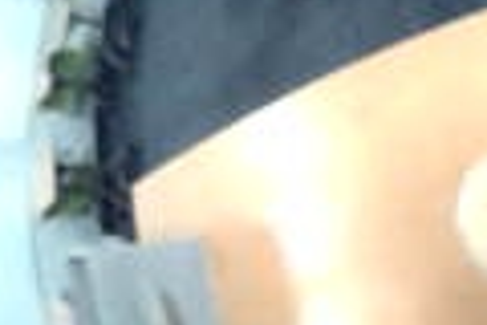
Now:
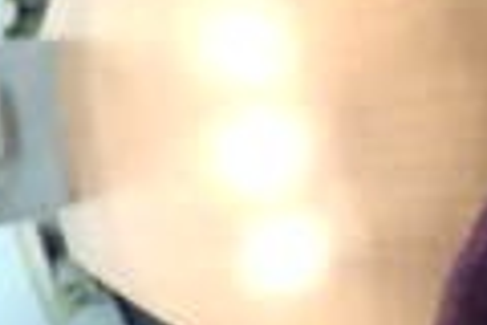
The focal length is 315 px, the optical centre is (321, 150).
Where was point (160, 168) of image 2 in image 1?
out of view
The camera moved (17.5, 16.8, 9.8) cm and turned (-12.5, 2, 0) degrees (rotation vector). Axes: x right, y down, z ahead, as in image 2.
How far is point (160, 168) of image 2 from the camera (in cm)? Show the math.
Match in image 1: out of view, so can't triangulate
Depth by eye ≈ 18.7 cm
